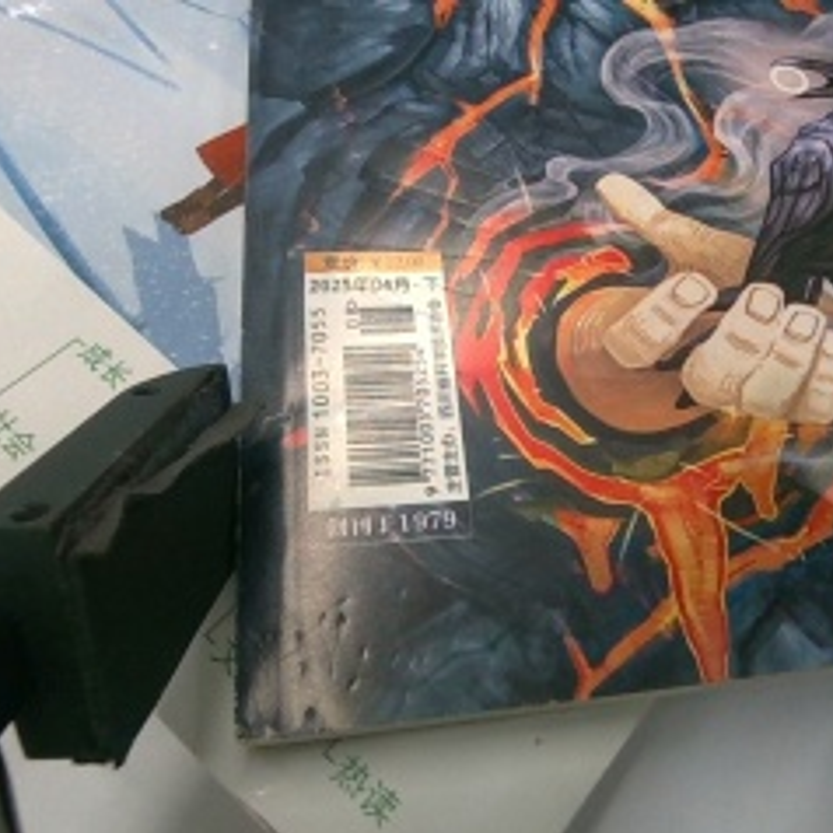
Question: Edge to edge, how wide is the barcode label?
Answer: 1.8 cm.

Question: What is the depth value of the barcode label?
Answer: 9.4 cm.

